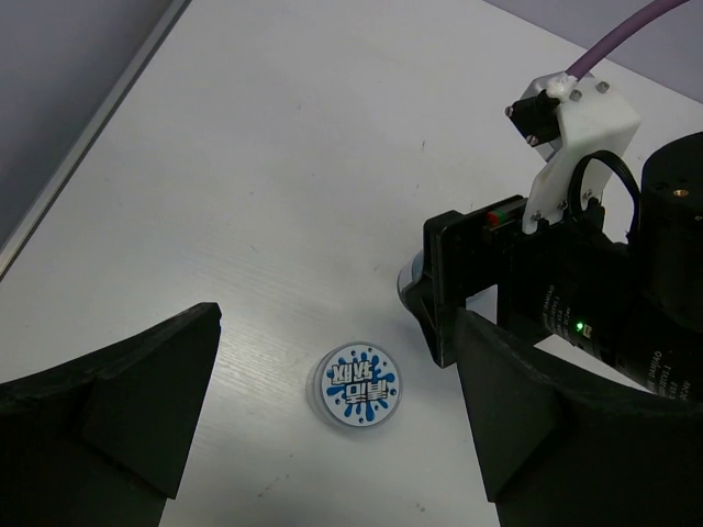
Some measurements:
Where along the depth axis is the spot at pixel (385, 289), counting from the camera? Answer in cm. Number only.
41.4

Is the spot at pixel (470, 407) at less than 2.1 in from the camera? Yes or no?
no

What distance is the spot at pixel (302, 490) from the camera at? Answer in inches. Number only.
13.6

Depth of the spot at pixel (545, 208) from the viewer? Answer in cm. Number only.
22.2

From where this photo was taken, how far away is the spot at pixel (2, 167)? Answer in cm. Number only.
37.3

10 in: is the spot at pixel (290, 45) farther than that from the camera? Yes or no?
yes

